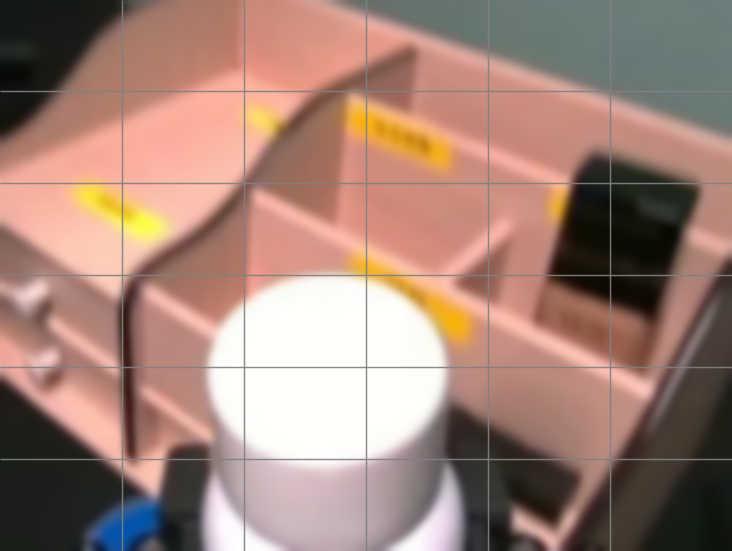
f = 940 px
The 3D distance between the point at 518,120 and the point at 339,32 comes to 0.097 metres.
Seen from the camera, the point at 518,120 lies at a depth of 0.402 metres.
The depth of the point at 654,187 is 0.301 metres.
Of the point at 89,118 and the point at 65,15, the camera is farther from the point at 65,15.
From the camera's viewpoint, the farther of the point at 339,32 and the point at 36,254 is the point at 339,32.
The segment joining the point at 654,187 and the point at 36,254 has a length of 0.226 metres.
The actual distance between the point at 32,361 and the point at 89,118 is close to 0.113 metres.
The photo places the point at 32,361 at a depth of 0.381 metres.
